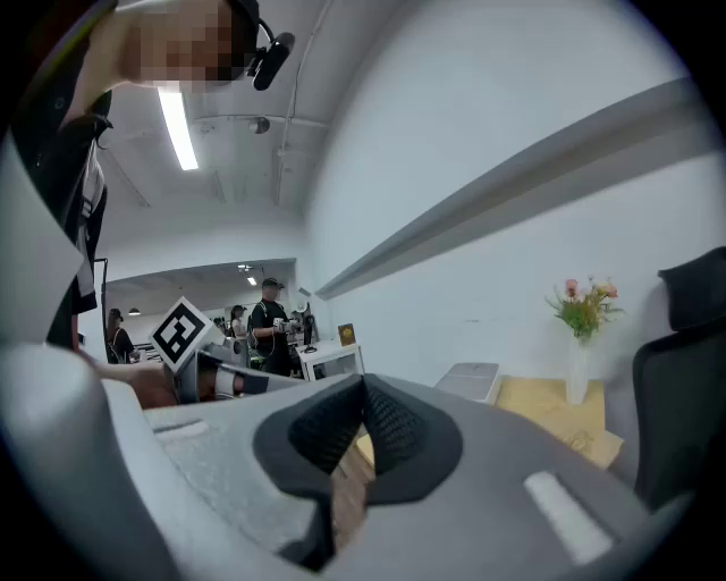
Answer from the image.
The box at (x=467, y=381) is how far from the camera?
0.521 m

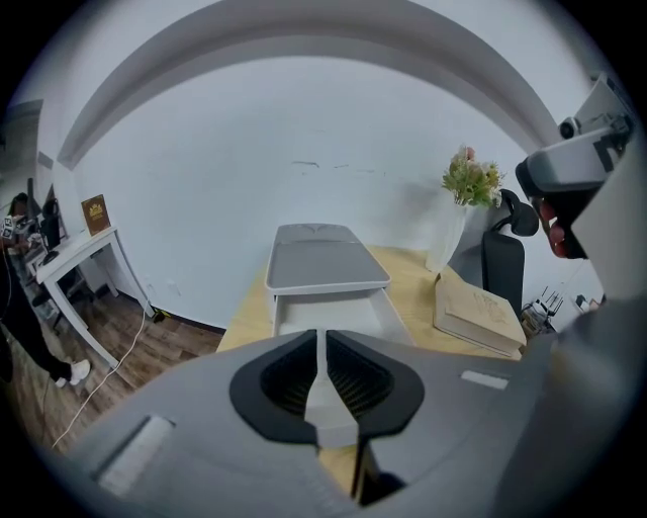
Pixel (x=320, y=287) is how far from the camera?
0.222 m

